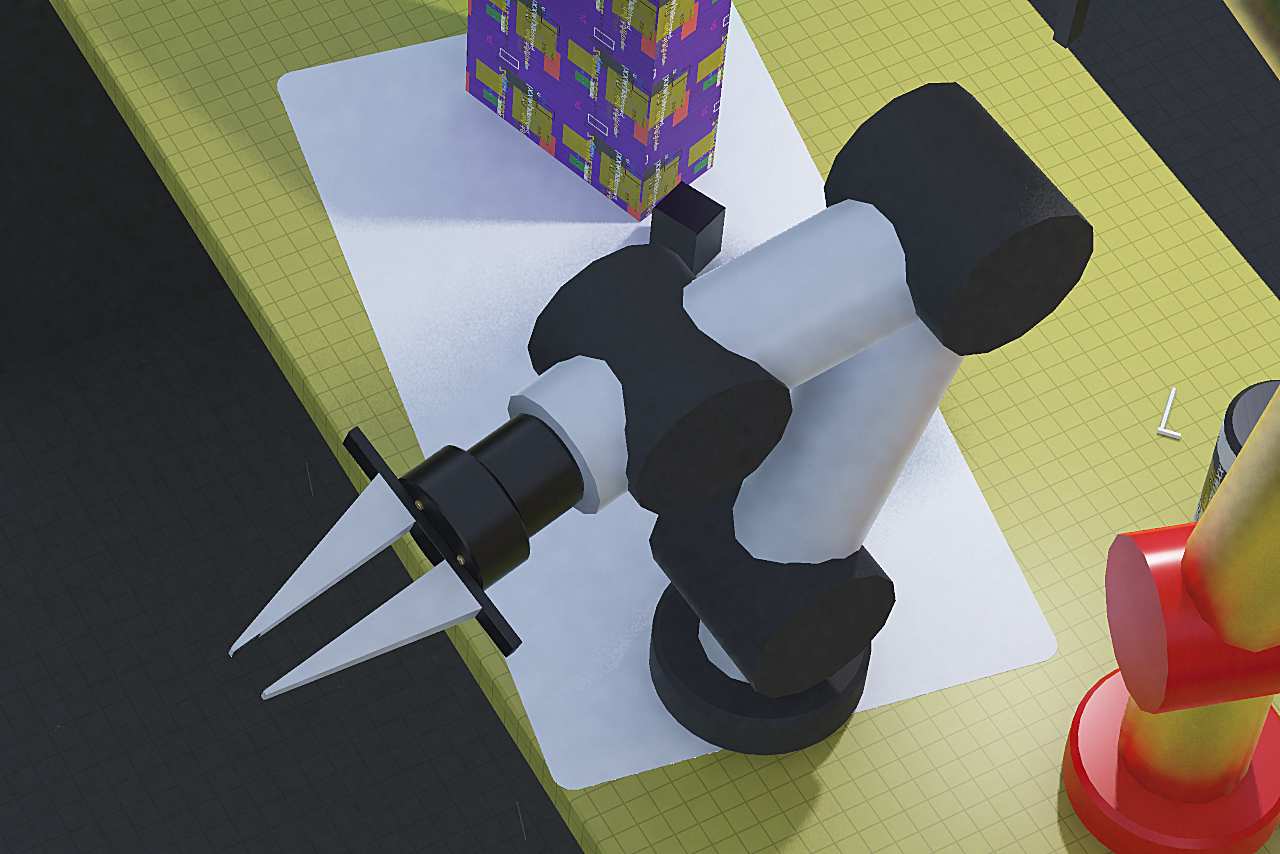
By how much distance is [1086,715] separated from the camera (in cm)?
201.4

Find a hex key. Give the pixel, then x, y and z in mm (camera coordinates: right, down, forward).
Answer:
(1166, 416), at (317, -6, 2186)

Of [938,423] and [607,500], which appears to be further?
[938,423]

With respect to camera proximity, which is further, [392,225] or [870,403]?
[392,225]

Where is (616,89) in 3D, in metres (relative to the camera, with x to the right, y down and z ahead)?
(-0.014, -0.204, 2.191)

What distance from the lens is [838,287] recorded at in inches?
70.77

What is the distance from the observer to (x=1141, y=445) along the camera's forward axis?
7.140 ft

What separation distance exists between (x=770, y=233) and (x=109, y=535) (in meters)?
0.987

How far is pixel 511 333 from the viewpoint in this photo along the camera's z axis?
220.0 centimetres

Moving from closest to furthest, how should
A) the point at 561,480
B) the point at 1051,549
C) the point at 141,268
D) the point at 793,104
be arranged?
the point at 561,480 < the point at 1051,549 < the point at 793,104 < the point at 141,268

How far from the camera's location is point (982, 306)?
5.892 ft

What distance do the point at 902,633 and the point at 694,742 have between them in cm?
14.4

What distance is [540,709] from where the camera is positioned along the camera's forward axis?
203.6 centimetres

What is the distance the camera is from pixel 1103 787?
6.515 ft

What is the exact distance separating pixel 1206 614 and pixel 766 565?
0.794 ft

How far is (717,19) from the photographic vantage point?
2.173 meters

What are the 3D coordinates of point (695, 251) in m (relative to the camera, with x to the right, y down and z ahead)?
(0.034, -0.107, 2.212)

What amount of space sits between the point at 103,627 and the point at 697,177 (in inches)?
36.56
